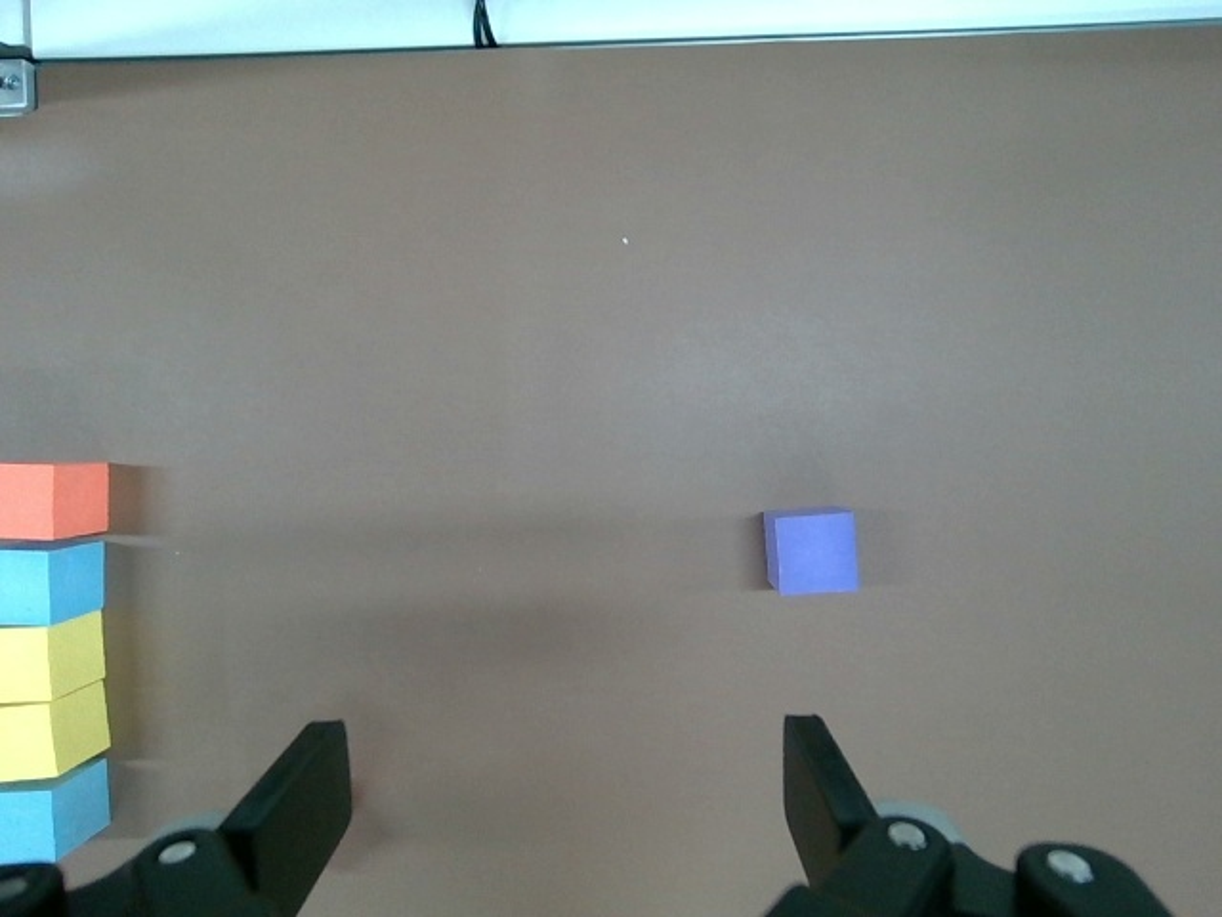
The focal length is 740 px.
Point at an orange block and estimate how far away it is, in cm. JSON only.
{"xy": [48, 501], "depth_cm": 57.6}
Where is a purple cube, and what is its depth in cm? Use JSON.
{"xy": [812, 543], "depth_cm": 55.8}
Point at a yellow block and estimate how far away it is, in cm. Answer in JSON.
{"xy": [58, 660], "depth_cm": 59.6}
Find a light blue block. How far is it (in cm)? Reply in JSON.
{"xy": [52, 583], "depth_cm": 59.2}
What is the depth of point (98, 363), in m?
0.636
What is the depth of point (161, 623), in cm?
64.3
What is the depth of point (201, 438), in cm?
63.4
